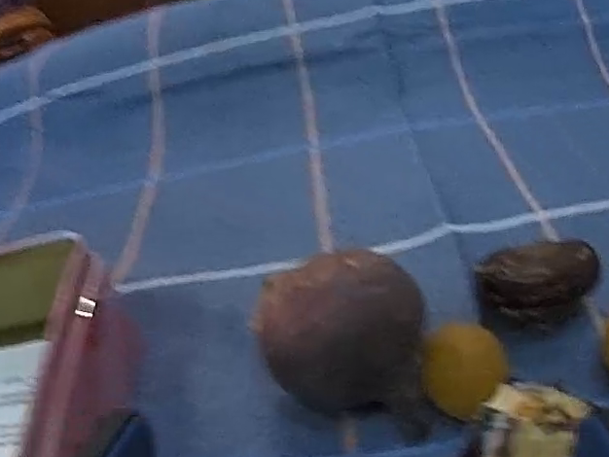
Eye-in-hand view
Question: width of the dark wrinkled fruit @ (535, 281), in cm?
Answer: About 2.8 cm

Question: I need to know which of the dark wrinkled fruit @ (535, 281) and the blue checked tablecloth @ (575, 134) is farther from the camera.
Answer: The blue checked tablecloth

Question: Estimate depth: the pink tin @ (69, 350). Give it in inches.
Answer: About 6.1 in

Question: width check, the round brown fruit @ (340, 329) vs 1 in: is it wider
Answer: Yes

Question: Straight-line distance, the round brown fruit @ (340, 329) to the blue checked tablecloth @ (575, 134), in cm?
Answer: About 18.9 cm

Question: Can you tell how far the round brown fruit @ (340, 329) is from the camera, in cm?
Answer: About 15.4 cm

